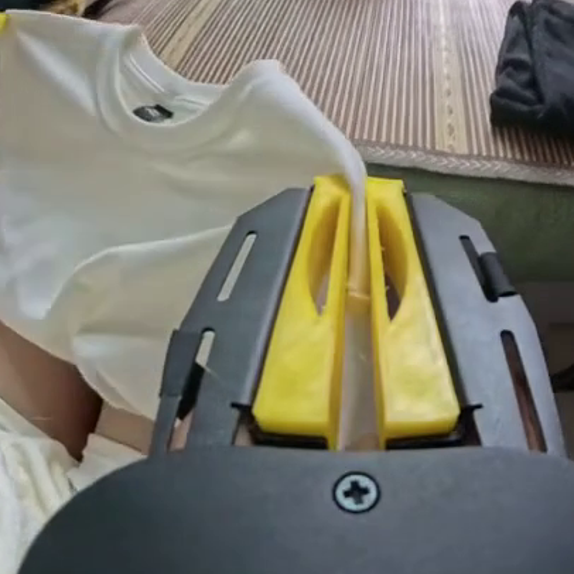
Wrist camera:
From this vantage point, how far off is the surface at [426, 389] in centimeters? 6.7
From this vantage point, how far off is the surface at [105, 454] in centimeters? 33.1
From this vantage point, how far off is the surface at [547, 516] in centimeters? 4.4
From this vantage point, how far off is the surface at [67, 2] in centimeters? 57.5
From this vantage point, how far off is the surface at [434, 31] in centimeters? 57.1
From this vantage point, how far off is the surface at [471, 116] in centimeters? 47.8
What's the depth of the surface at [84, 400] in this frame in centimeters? 38.6
